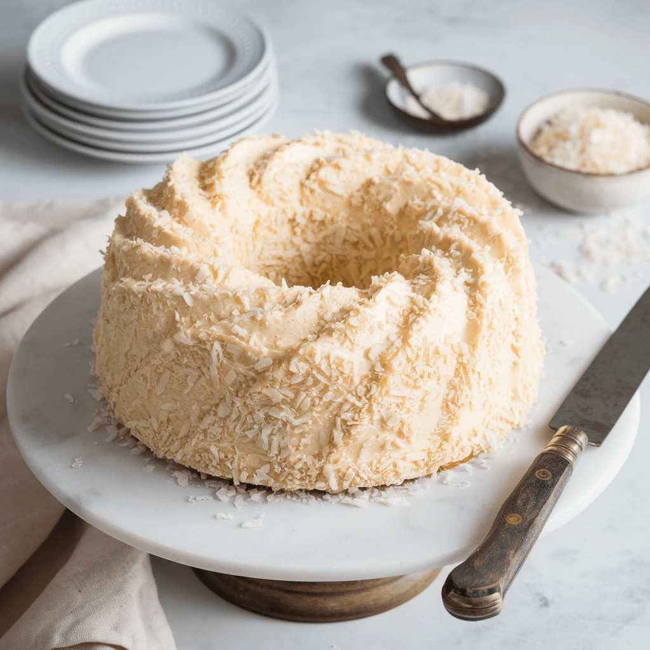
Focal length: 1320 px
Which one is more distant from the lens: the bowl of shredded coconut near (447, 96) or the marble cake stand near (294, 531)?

the bowl of shredded coconut

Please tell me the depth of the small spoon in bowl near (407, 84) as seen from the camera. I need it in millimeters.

approximately 1067 mm

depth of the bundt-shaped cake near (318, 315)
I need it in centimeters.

approximately 64.3 cm

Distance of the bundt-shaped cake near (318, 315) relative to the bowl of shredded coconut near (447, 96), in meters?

approximately 0.476 m

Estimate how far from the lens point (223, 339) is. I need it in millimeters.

approximately 638 mm

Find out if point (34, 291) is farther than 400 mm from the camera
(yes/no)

yes

